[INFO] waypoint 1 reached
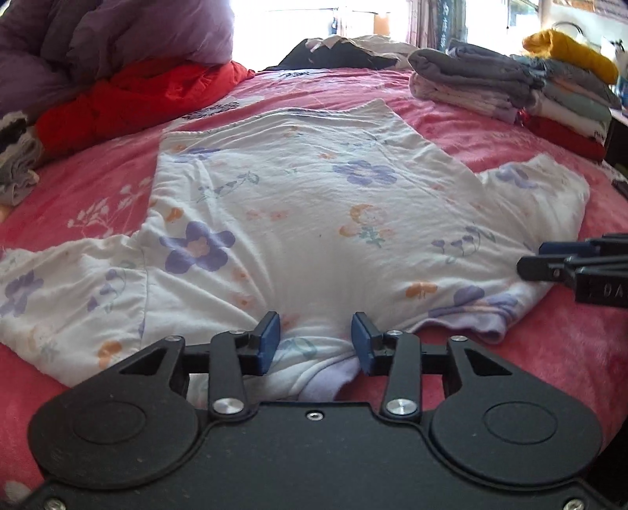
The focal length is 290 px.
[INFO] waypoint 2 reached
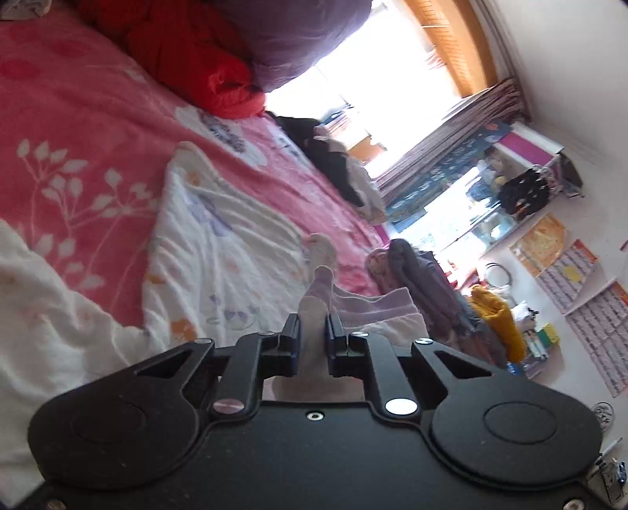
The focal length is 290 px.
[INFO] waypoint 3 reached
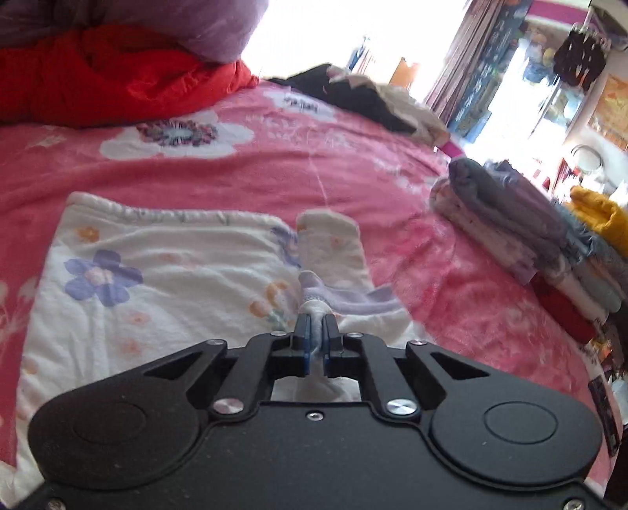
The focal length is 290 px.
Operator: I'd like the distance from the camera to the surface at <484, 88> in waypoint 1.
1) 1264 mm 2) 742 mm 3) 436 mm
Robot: 3
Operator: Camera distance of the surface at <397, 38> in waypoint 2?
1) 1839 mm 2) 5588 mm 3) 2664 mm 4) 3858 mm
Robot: 3
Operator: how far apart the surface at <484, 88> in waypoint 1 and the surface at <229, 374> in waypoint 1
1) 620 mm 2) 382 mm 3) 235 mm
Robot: 1
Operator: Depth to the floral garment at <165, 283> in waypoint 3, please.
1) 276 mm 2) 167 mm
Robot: 2
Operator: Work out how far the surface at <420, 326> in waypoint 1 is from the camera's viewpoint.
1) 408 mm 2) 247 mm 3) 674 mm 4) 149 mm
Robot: 4
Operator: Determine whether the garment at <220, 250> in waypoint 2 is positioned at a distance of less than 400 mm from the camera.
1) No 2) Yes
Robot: 2
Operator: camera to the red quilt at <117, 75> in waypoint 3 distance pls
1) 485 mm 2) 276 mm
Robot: 2
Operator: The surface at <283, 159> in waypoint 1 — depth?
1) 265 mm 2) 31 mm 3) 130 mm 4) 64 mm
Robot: 1
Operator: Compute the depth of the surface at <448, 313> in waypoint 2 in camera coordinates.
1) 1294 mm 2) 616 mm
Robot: 2
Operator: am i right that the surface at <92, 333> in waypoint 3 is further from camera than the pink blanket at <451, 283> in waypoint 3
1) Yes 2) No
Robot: 2
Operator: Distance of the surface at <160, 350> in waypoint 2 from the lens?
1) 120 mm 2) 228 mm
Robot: 1
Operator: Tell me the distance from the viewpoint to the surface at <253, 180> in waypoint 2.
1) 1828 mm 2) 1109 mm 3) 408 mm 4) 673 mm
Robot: 3
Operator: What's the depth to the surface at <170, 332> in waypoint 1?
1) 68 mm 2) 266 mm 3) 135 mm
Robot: 3
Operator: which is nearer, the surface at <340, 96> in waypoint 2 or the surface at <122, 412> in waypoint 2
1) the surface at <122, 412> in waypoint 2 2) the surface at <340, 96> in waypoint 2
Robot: 1
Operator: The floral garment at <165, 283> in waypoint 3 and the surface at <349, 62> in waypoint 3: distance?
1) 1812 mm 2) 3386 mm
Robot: 2
